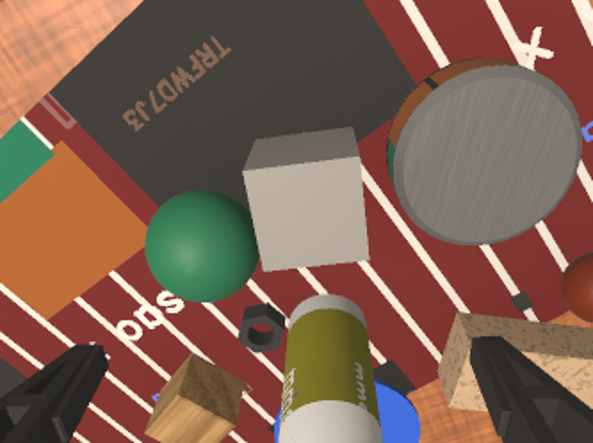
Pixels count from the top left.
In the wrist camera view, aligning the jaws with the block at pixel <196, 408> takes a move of 63 mm to the left and 149 mm down.
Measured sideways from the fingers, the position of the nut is 29 mm to the left.
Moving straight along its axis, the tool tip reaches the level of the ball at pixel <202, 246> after 110 mm.
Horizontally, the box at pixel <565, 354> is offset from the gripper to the right.
